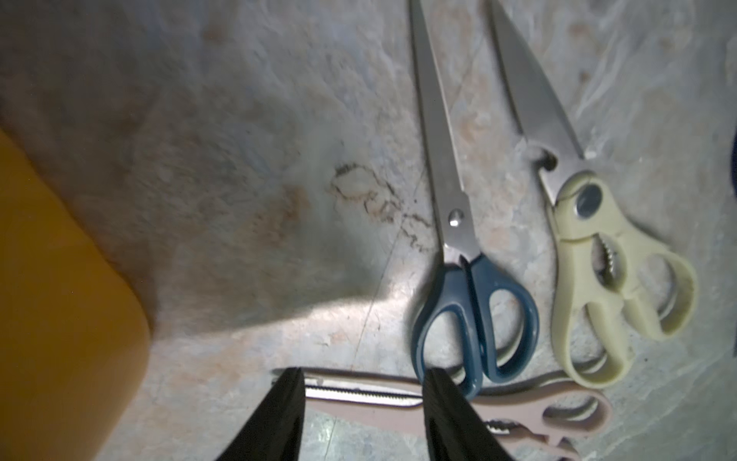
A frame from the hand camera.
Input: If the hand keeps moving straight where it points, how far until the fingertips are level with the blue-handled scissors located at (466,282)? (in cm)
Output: Around 3.6 cm.
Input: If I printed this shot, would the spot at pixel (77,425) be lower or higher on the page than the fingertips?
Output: Lower.
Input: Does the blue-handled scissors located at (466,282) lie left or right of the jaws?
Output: Right.
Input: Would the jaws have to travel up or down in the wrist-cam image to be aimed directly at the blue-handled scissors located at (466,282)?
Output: Up.
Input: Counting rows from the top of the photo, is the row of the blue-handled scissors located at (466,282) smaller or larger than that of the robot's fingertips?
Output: Smaller.
